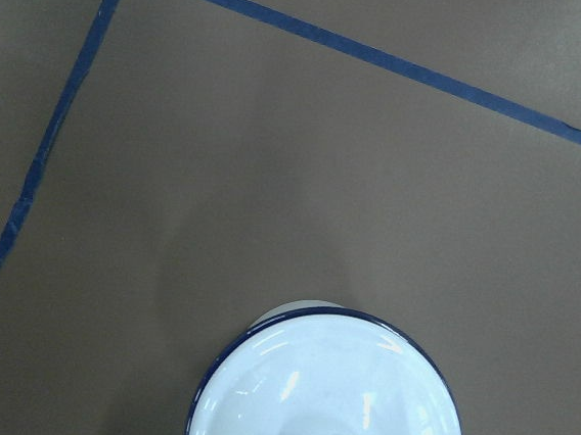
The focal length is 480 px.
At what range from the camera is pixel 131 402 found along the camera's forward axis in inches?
11.06

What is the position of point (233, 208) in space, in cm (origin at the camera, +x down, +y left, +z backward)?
(-0.5, 3.5, -29.1)

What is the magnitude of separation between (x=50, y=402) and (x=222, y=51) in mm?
236

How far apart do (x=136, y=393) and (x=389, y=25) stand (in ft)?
0.900

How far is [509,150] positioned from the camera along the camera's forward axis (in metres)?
0.296

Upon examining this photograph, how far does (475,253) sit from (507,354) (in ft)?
0.212

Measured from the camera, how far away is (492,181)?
0.967 feet

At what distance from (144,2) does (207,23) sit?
0.135 feet

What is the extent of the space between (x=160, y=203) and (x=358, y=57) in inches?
6.01

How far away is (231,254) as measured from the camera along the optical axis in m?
0.289

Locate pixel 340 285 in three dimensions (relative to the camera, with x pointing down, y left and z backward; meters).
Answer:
(0.041, -0.030, -0.288)

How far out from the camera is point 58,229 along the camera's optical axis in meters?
0.288

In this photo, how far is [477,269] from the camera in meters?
0.291

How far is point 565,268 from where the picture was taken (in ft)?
0.956

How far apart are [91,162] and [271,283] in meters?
0.132

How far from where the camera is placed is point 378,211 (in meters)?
0.292

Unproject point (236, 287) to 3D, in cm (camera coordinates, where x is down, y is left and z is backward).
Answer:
(4.2, 3.2, -28.7)

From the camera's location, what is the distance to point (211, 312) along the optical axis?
0.939 feet
